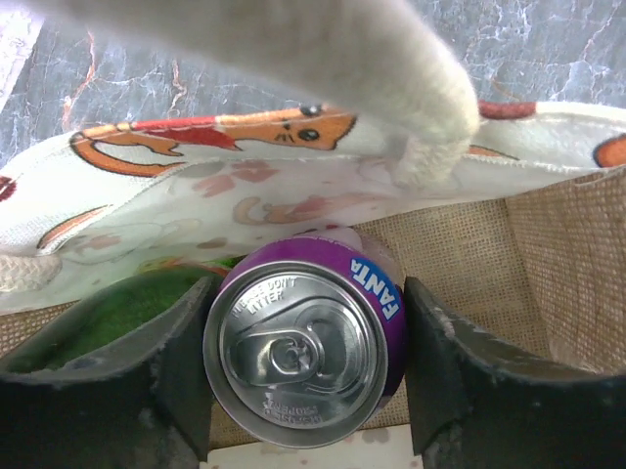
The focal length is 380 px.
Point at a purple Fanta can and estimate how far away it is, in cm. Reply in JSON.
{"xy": [305, 339], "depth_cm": 10.5}
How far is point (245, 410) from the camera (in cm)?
11.1
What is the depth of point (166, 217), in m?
0.131
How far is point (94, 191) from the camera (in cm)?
9.8
